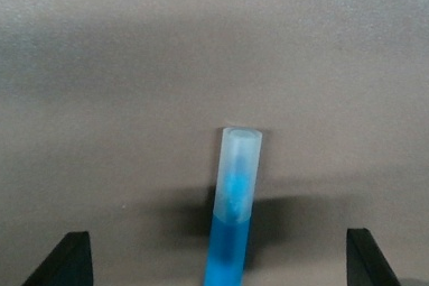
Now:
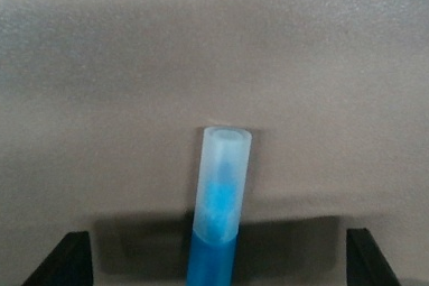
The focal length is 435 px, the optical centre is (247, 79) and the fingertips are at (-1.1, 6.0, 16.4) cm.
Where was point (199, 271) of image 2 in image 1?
[219, 246]
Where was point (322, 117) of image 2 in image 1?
[320, 119]
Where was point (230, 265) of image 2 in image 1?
[245, 240]
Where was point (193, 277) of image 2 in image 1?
[213, 251]
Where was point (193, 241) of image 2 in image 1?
[213, 221]
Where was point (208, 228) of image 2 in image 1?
[226, 211]
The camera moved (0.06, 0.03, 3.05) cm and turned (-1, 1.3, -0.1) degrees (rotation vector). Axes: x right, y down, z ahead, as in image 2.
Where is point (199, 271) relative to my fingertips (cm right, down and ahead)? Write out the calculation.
Same point in image 1: (219, 246)
Lens distortion: small
Corrected for the turn = (219, 246) rotated by (1, -1.3, 0.1) degrees = (209, 238)
Shift in y = 238 - 271 = -33 px
Pixels from centre = 238 - 79 = 159 px
Depth = (focal length · move down - pixels from centre · move ahead) / shift = (435 · 0.03 - 159 · 3.05) / (-33) = (13.05 - 484.95) / (-33) = -471.9 / (-33) = 14.3 cm
Right of the camera = (x - centre x) · depth / focal length = (199 - 247) · 14.3 / 435 = -1.6 cm
Down from the camera = (y - centre y) · depth / focal length = (271 - 79) · 14.3 / 435 = 6.3 cm
From the fingertips = (right, down, depth) - fingertips = (-1.6, 6.3, 14.3) - (-1.1, 6.0, 16.4) = (-0.5, 0.3, -2.1) cm
Is that point where the fingertips would close? yes
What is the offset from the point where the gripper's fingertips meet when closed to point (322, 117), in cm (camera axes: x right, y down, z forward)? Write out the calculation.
Same point in image 1: (320, 119)
Lens distortion: small
Corrected for the turn = (320, 119) rotated by (1, -1.3, 0.1) degrees = (310, 111)
Shift in x = 310 - 322 = -12 px
Pixels from centre = 310 - 247 = 63 px
Depth = (focal length · move right - pixels from centre · move ahead) / shift = (435 · 0.06 - 63 · 3.05) / (-12) = (26.1 - 192.15) / (-12) = -166.05 / (-12) = 13.8 cm
Right of the camera = (x - centre x) · depth / focal length = (322 - 247) · 13.8 / 435 = 2.4 cm
Down from the camera = (y - centre y) · depth / focal length = (117 - 79) · 13.8 / 435 = 1.2 cm
From the fingertips = (right, down, depth) - fingertips = (2.4, 1.2, 13.8) - (-1.1, 6.0, 16.4) = (3.5, -4.8, -2.6) cm
Is that point where the fingertips would close? no
